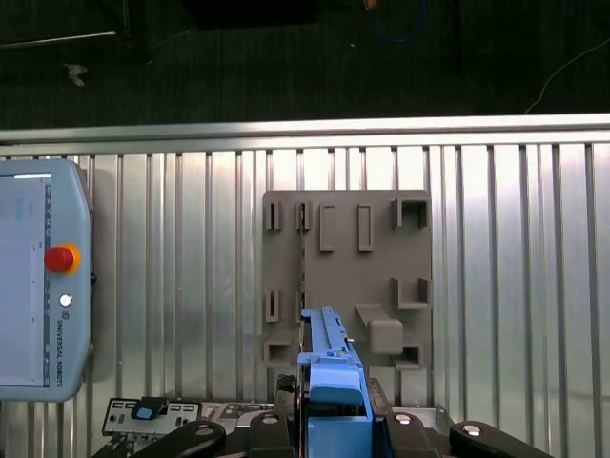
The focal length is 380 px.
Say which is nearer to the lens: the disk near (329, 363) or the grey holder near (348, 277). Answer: the disk
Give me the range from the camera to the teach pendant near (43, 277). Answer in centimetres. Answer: about 45.6 cm
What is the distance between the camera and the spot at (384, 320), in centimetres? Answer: about 33.2 cm
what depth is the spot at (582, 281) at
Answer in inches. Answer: about 18.1 in
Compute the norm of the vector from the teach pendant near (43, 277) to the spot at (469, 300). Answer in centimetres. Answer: about 52.5 cm
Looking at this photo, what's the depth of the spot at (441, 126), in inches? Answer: about 18.6 in
